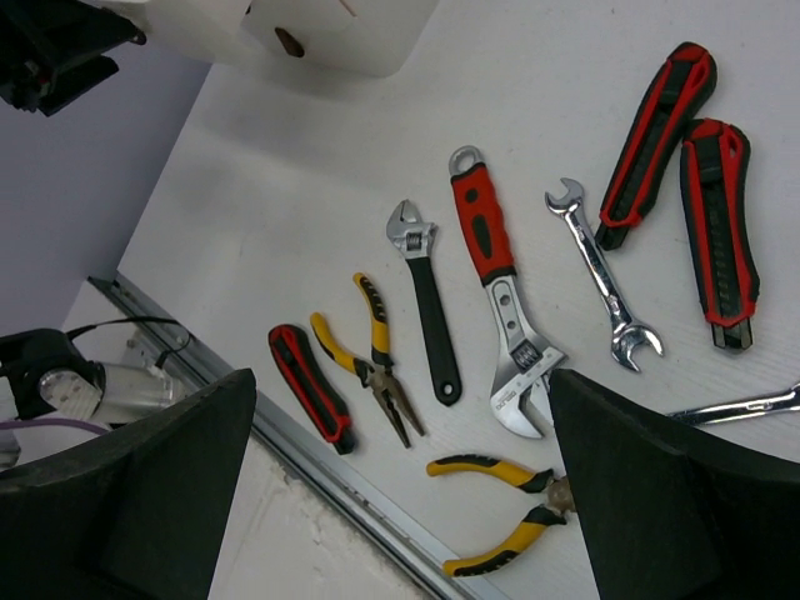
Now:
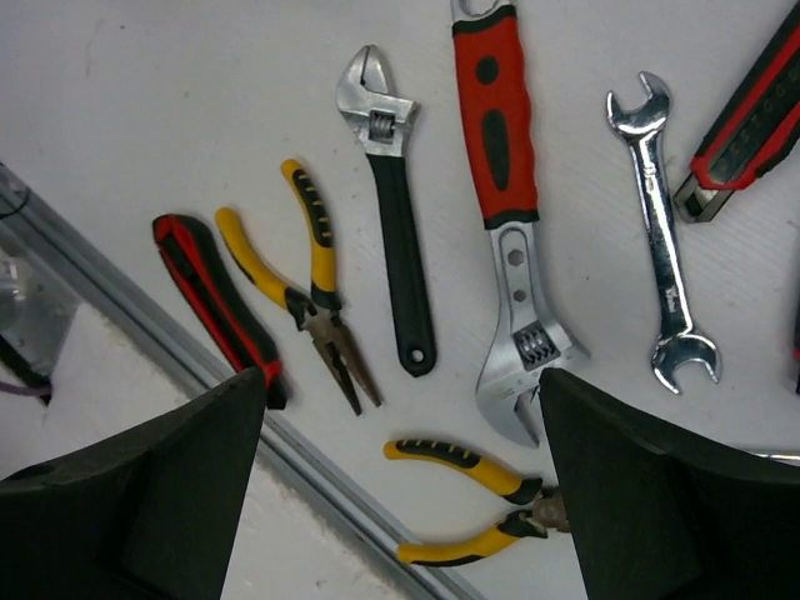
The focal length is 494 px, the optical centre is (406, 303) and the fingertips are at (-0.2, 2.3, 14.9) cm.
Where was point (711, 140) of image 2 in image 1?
[607, 199]
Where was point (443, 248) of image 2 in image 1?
[459, 309]
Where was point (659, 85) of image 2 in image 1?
[573, 183]
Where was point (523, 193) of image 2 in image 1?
[502, 257]
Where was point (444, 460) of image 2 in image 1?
[471, 464]
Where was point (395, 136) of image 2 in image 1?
[422, 245]
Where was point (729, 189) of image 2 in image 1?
[625, 225]
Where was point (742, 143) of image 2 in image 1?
[626, 199]
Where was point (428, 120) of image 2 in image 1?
[443, 235]
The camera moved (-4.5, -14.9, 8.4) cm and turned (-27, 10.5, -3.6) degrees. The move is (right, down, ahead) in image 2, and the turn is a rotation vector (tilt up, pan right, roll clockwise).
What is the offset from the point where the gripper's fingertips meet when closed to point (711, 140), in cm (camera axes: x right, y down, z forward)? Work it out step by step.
In image 1: (607, 199)
Lens distortion: small
Corrected for the turn = (607, 199) rotated by (27, -10.5, 3.6) degrees = (556, -63)
Shift in y = -63 − 140 = -203 px
Pixels from centre = -63 − 303 = -366 px
Depth = (focal length × move down − pixels from centre × move ahead) ÷ shift = (494 × (-14.9) − (-366) × 8.4) ÷ (-203) = (-7360.6 − (-3074.4)) ÷ (-203) = -4286.2 ÷ (-203) = 21.1 cm
Right of the camera ≈ 13.3 cm
Down from the camera ≈ -7.1 cm
From the fingertips = (right, down, depth) − fingertips = (13.3, -7.1, 21.1) − (-0.2, 2.3, 14.9) = (13.5, -9.4, 6.2) cm
Between the fingers? no
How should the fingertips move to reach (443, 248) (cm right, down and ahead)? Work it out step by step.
In image 1: (459, 309)
Lens distortion: small
Corrected for the turn = (459, 309) rotated by (27, -10.5, 3.6) degrees = (375, 59)
Shift in y = 59 − 248 = -189 px
Pixels from centre = 59 − 303 = -244 px
Depth = (focal length × move down − pixels from centre × move ahead) ÷ shift = (494 × (-14.9) − (-244) × 8.4) ÷ (-189) = (-7360.6 − (-2049.6)) ÷ (-189) = -5311 ÷ (-189) = 28.1 cm
Right of the camera = (x − centre x) × depth ÷ focal length = (443 − 406) × 28.1 ÷ 494 = 2.1 cm
Down from the camera = (y − centre y) × depth ÷ focal length = (248 − 303) × 28.1 ÷ 494 = -3.1 cm
From the fingertips = (right, down, depth) − fingertips = (2.1, -3.1, 28.1) − (-0.2, 2.3, 14.9) = (2.3, -5.4, 13.2) cm
Between the fingers? no
